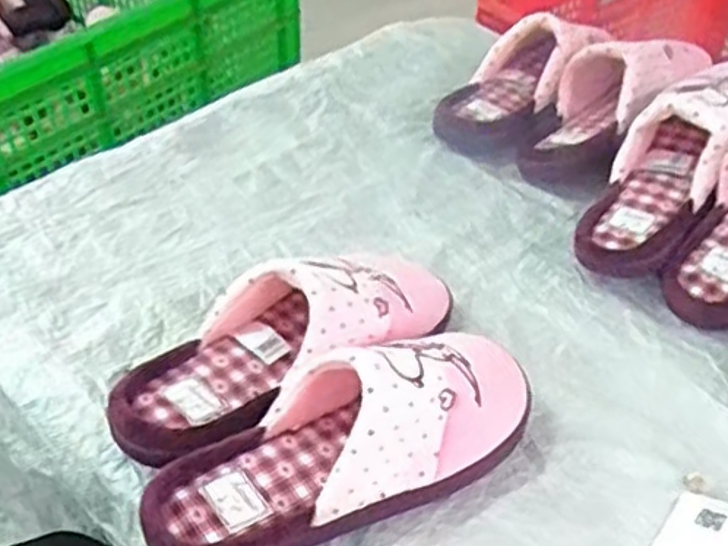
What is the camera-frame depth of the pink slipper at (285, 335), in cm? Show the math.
Edges: (112, 437), (431, 272)
Actual span parallel to the image plane ≈ 22.7 cm
Apparent span = sqrt((431 - 112)^2 + (437 - 272)^2) = 359 px
Focal length ≈ 830 px
Depth = focal length * actual span / apparent span = 830 * 22.7 / 359 = 52.5 cm
